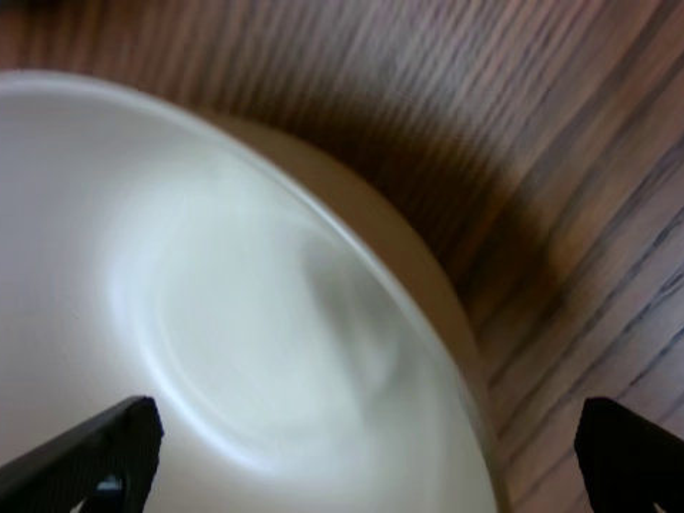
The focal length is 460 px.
(1) Quick one: pixel (173, 181) nearer the lens than pixel (432, 54)?
Solution: No.
(2) Could you estimate how far pixel (27, 235) is from the camera, in mm?
Solution: 139 mm.
(3) Determine the additional camera distance of pixel (405, 445) over pixel (304, 136). Measure in mm.
Solution: 20 mm.
